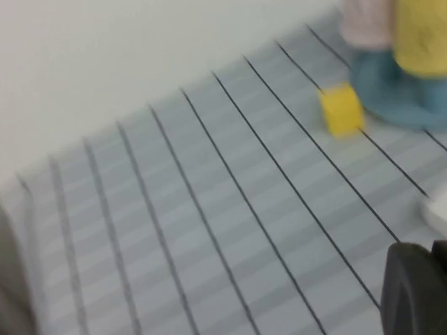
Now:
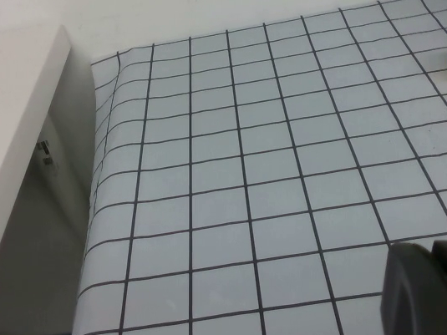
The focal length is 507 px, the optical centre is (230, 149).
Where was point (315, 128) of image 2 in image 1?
[222, 209]
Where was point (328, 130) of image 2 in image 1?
[234, 209]
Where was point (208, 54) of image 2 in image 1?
[105, 149]
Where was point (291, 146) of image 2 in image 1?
[205, 235]
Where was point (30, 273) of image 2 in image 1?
out of view
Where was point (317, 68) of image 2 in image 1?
[210, 144]
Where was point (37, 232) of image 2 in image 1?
out of view
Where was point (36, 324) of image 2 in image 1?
out of view
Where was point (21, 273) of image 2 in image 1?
out of view
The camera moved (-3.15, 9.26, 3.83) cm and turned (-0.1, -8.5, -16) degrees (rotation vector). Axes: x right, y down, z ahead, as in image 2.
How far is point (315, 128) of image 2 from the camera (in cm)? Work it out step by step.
Same point in image 1: (222, 209)
Lens distortion: small
Without the rotation = (222, 209) rotated by (0.1, 8.5, 16) degrees = (280, 214)
Shift in y = 214 − 128 = 86 px
Pixels from centre = 214 − 149 = 65 px
Depth = (focal length × move down − pixels from centre × move ahead) / shift = (507 × 9.26 − 65 × 3.83) / 86 = (4694.82 − 248.95) / 86 = 4445.87 / 86 = 51.7 cm
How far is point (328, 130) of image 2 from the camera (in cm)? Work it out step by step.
Same point in image 1: (234, 209)
Lens distortion: small
Without the rotation = (234, 209) rotated by (0.1, 8.5, 16) degrees = (292, 218)
Shift in y = 218 − 130 = 88 px
Pixels from centre = 218 − 149 = 69 px
Depth = (focal length × move down − pixels from centre × move ahead) / shift = (507 × 9.26 − 69 × 3.83) / 88 = (4694.82 − 264.27) / 88 = 4430.55 / 88 = 50.3 cm
